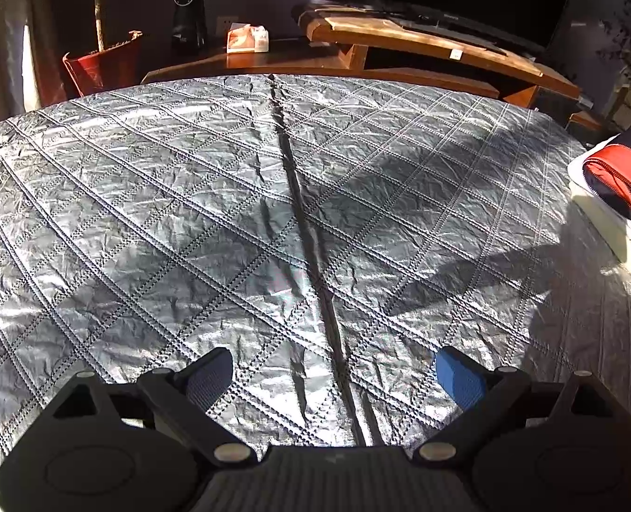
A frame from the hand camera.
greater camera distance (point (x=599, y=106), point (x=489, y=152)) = point (x=599, y=106)
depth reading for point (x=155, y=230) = 10.7 in
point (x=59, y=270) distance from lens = 9.1 in
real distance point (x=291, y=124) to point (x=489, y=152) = 10.9 in
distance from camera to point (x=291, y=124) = 15.9 in
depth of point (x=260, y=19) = 41.1 in
